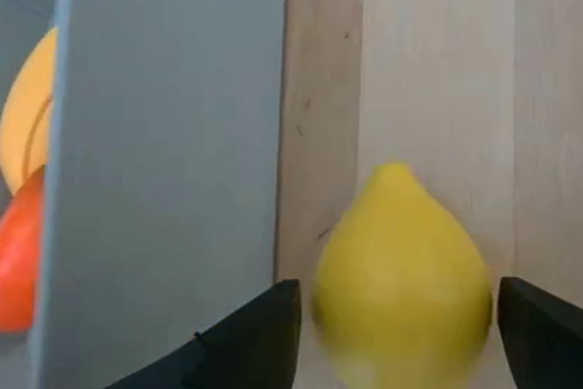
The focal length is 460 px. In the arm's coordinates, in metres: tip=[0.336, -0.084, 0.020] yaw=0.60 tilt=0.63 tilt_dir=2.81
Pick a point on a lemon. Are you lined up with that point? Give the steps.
Lemon: at (402, 295)
Where the gripper would land, going straight down: (399, 297)
Gap right in the picture ≈ 0.005 m
Gap up in the picture ≈ 0.000 m
Picture right, in the arm's axes = (cos(yaw), sin(yaw)) = (cos(0.60), sin(0.60)) = (0.825, 0.565)
Picture up, in the arm's axes = (-sin(yaw), cos(yaw)) = (-0.565, 0.825)
Move = gap right × picture right + gap up × picture up = 0.005 × (0.825, 0.565) + 0.000 × (-0.565, 0.825) = (0.004, 0.003) m
Target = tip + move = (0.336, -0.084) + (0.004, 0.003) = (0.340, -0.081) m
Distance to move = √(0.004² + 0.003²) = 0.005 m
Lined up (within 0.02 m)? 0.005 < 0.02, so yes
